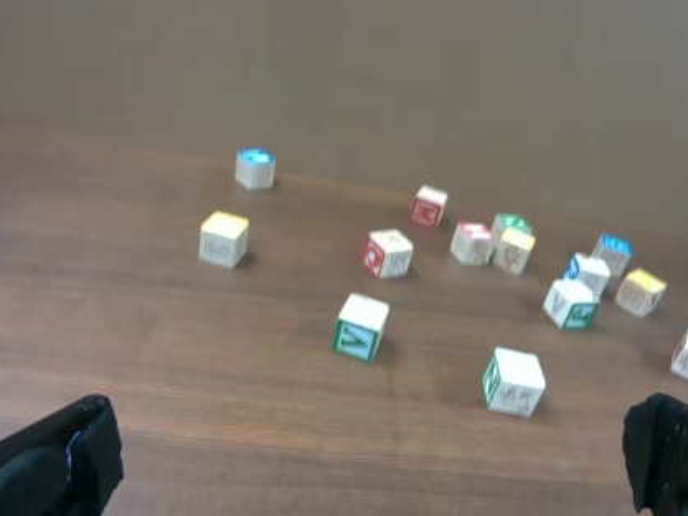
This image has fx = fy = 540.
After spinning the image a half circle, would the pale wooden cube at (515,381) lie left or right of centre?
Left.
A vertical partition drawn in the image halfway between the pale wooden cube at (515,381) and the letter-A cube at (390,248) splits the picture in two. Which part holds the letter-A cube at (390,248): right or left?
Left.
